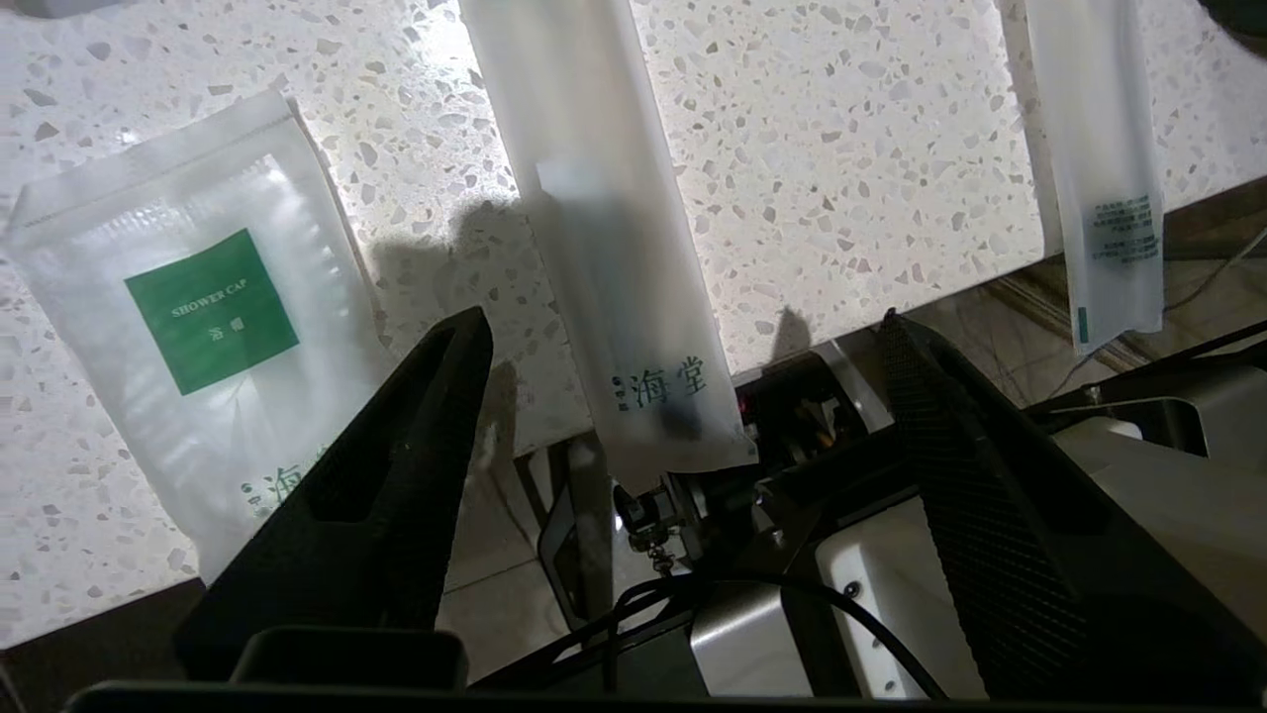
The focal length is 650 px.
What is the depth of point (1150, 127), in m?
0.17
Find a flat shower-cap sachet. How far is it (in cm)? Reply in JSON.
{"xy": [209, 318], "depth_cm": 14.2}
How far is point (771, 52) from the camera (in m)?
0.17
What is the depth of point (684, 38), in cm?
16.1
